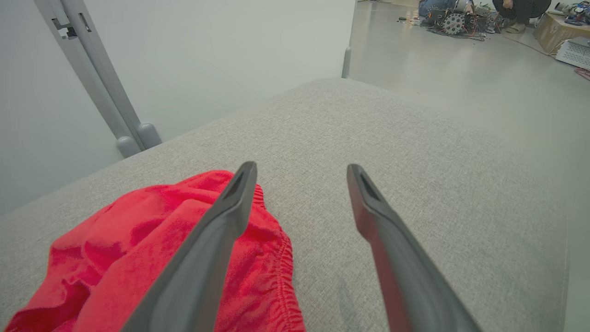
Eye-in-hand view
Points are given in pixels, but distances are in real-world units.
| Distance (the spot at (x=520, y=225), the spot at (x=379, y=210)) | 26.4 centimeters |
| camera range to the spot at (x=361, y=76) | 169.0 centimeters |
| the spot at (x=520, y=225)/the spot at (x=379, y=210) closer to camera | the spot at (x=379, y=210) |
